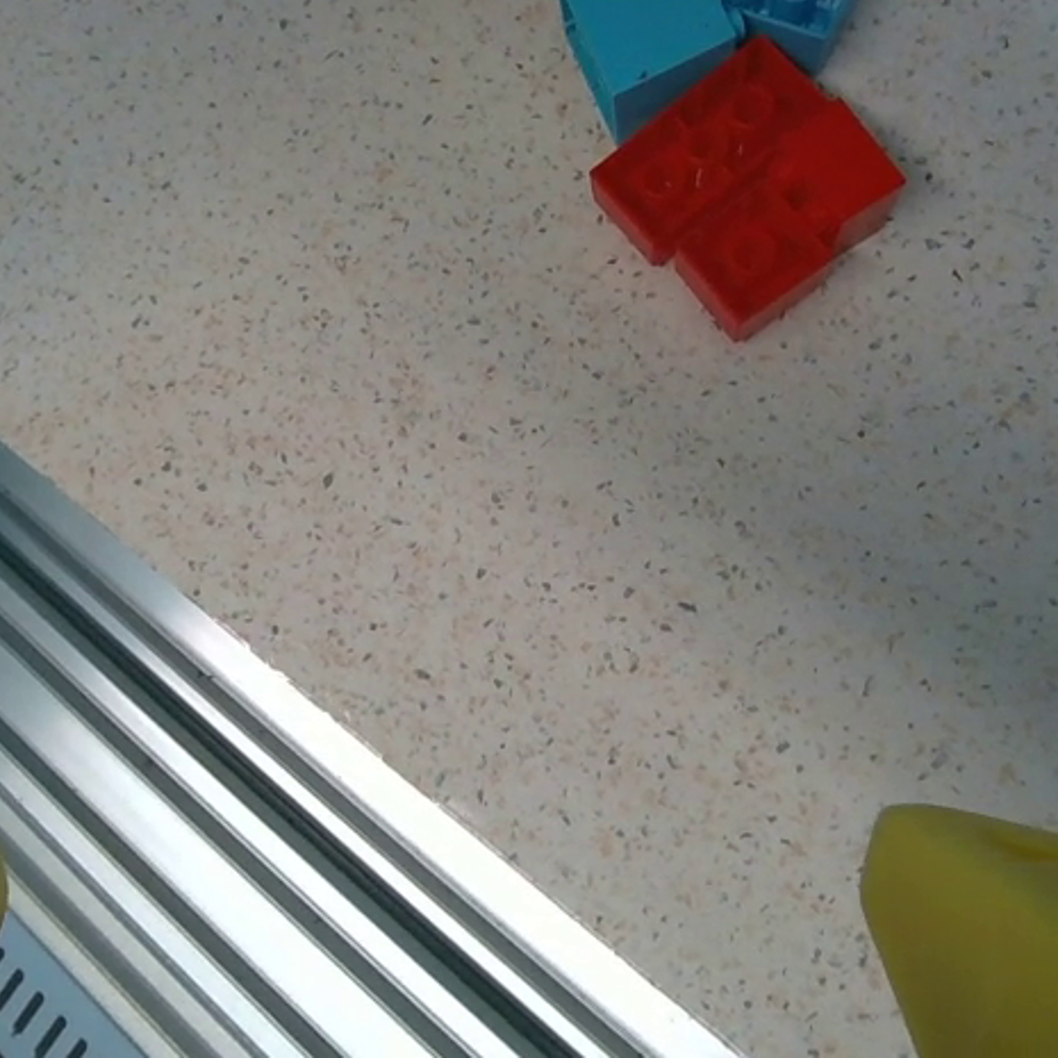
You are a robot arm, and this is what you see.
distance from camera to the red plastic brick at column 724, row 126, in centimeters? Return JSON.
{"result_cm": 26.3}
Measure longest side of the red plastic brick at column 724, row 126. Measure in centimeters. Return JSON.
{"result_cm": 6.7}
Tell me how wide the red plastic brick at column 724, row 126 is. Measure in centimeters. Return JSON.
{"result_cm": 3.2}
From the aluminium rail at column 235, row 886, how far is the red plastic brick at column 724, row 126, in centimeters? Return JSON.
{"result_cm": 28.6}
